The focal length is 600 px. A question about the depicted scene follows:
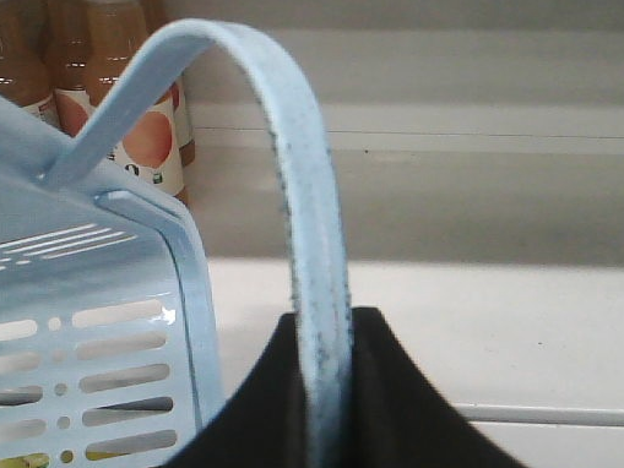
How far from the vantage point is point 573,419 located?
338 mm

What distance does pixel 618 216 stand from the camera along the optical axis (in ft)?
1.714

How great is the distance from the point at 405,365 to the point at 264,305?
316 mm

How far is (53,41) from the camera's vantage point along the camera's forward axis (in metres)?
0.484

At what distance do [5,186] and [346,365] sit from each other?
111 millimetres

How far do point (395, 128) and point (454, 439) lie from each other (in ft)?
1.871

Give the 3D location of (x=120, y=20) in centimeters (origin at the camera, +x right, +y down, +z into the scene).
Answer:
(-14.1, -15.8, 44.2)

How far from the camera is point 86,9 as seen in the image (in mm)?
446

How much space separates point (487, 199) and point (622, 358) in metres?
0.199

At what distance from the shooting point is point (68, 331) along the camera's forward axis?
28.2 centimetres

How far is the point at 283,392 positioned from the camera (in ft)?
0.280

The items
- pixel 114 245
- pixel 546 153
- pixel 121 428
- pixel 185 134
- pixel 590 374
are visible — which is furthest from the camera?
pixel 546 153

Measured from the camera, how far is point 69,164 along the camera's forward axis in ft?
0.520

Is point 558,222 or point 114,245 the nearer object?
point 114,245

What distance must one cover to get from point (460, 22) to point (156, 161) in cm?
31.4

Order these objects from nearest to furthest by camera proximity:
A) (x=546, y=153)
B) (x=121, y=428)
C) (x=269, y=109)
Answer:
1. (x=269, y=109)
2. (x=121, y=428)
3. (x=546, y=153)

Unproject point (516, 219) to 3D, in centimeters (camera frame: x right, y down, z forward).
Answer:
(17.4, -1.2, 51.1)

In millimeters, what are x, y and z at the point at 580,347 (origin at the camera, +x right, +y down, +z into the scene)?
(168, 71, 381)

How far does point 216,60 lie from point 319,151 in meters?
0.527

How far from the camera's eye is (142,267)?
0.819ft

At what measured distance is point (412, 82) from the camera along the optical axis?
0.598 meters

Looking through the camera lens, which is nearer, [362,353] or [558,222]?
[362,353]

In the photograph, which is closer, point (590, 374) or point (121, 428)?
point (121, 428)
